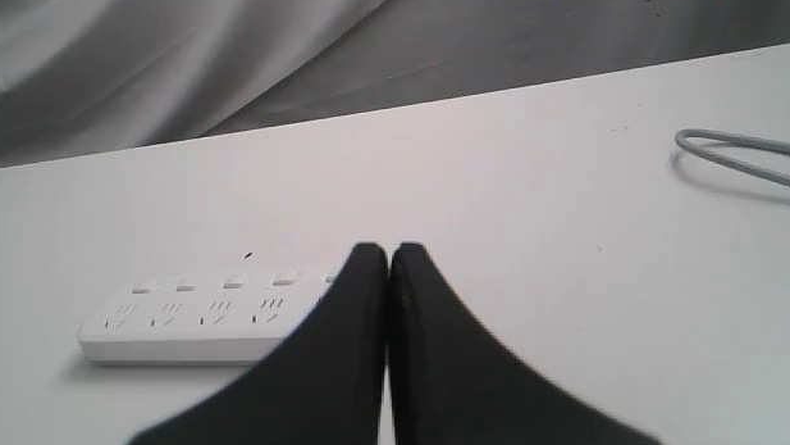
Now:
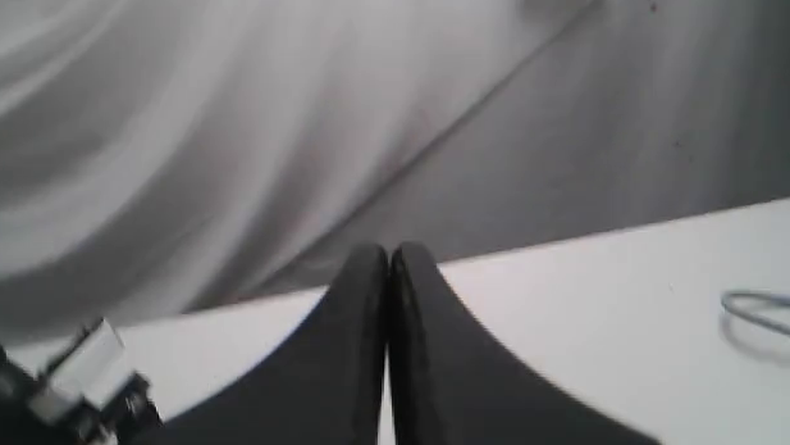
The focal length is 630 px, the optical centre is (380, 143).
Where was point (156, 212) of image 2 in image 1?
[107, 47]
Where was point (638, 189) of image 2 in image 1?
[602, 45]
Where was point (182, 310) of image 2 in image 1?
[134, 147]
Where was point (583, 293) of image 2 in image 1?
[542, 133]
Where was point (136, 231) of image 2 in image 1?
[86, 66]
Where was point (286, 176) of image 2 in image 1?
[245, 16]
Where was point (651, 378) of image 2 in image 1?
[600, 209]
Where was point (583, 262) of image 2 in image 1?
[544, 105]
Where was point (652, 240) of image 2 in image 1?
[615, 85]
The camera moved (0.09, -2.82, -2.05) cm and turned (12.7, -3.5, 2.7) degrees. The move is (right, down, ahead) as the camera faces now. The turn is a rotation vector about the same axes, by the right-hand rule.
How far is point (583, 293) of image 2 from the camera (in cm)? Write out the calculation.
Same point in image 1: (542, 133)
Lens distortion: small
Corrected for the turn = (542, 133) rotated by (-12.7, 3.5, -2.7) degrees = (590, 267)
Disparity in y = 267 - 293 = -26 px
Pixels from centre = 267 - 143 = 124 px
Depth = (focal length · move down - pixels from centre · move ahead) / disparity = (630 · (-2.82) - 124 · (-2.05)) / (-26) = (-1776.6 - (-254.2)) / (-26) = -1522.4 / (-26) = 58.6 cm
